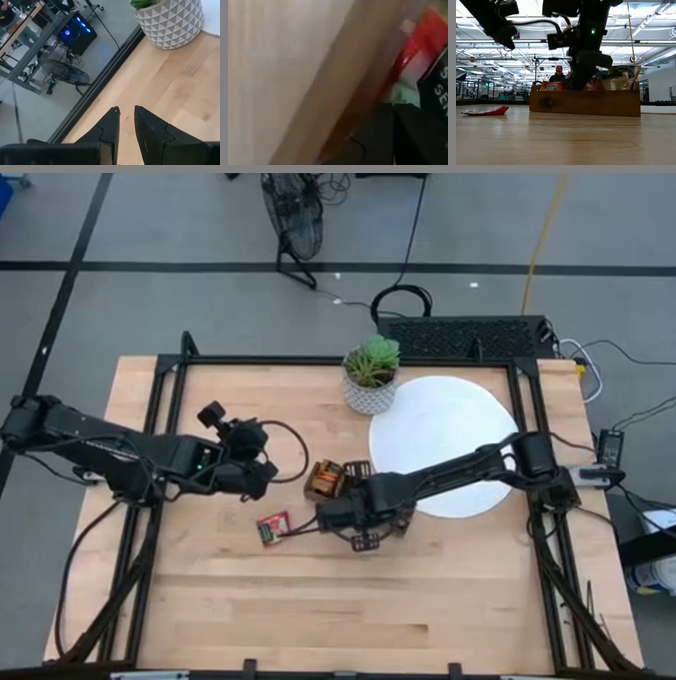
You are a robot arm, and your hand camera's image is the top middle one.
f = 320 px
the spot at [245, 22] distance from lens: 131 mm
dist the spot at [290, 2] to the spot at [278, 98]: 43 mm
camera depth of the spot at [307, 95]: 146 mm
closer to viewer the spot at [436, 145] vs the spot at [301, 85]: the spot at [436, 145]
